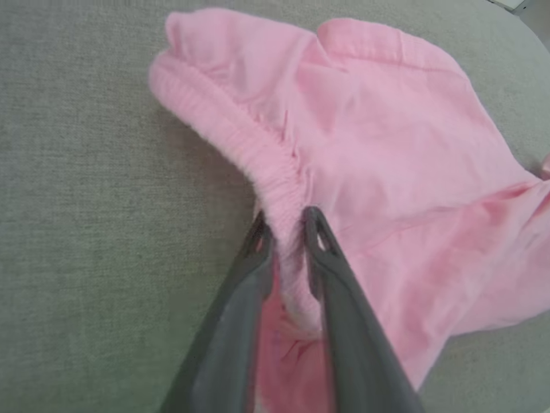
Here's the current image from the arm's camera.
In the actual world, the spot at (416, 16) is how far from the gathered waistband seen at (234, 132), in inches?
10.1 inches
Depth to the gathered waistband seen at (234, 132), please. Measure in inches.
4.1 inches
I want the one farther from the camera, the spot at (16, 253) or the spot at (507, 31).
the spot at (507, 31)
